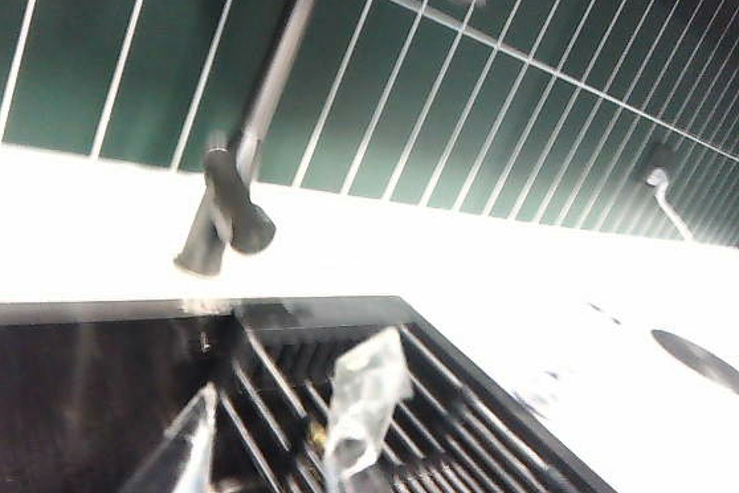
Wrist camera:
Query: How far apart are the fingertips and the faucet at x=228, y=218 (m)?
Result: ~0.387 m
